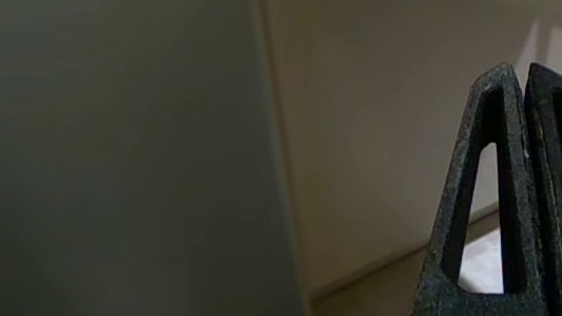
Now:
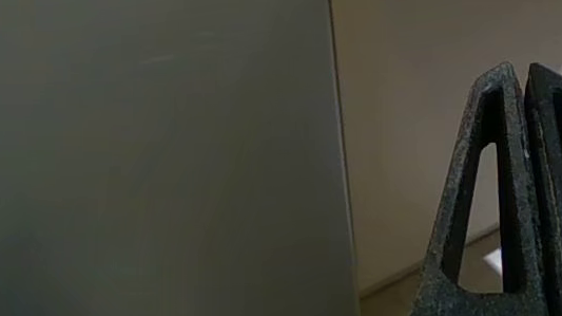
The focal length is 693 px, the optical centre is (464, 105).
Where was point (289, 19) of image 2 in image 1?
[213, 20]
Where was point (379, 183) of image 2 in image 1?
[325, 184]
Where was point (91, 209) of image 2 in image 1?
[12, 211]
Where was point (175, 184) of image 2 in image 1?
[101, 185]
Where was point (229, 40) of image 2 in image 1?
[150, 41]
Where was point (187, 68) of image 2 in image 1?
[107, 69]
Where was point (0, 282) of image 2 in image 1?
out of view
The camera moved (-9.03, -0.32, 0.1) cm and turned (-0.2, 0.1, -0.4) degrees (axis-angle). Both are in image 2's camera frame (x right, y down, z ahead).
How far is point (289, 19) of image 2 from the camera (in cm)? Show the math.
Match in image 1: (213, 20)
Lens distortion: small
Corrected for the turn = (213, 20) rotated by (0.2, -0.1, 0.4) degrees = (212, 16)
Shift in x = 212 - 289 = -77 px
Pixels from centre = 212 - 464 = -252 px
Depth = (focal length * move right - pixels from centre * move ahead) / shift = (693 * (-9.03) - (-252) * 0.1) / (-77) = (-6257.79 - (-25.2)) / (-77) = -6232.59 / (-77) = 80.9 cm
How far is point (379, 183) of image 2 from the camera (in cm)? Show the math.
Match in image 1: (325, 184)
Lens distortion: small
Corrected for the turn = (325, 184) rotated by (0.2, -0.1, 0.4) degrees = (323, 181)
Shift in x = 323 - 379 = -56 px
Pixels from centre = 323 - 464 = -141 px
Depth = (focal length * move right - pixels from centre * move ahead) / shift = (693 * (-9.03) - (-141) * 0.1) / (-56) = (-6257.79 - (-14.1)) / (-56) = -6243.69 / (-56) = 111.5 cm
